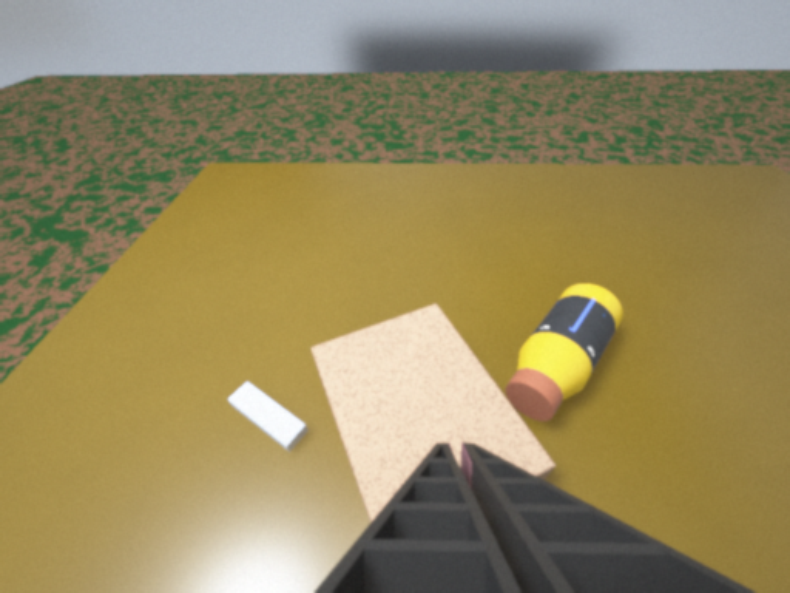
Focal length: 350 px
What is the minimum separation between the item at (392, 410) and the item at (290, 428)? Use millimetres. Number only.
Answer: 18
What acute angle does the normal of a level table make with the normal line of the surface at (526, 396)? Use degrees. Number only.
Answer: 90
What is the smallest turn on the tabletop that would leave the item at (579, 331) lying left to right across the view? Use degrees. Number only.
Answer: 49
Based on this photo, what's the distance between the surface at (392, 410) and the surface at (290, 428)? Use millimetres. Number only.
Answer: 65
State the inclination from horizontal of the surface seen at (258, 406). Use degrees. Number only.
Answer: 0
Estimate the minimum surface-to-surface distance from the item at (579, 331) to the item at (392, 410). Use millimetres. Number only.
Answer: 7
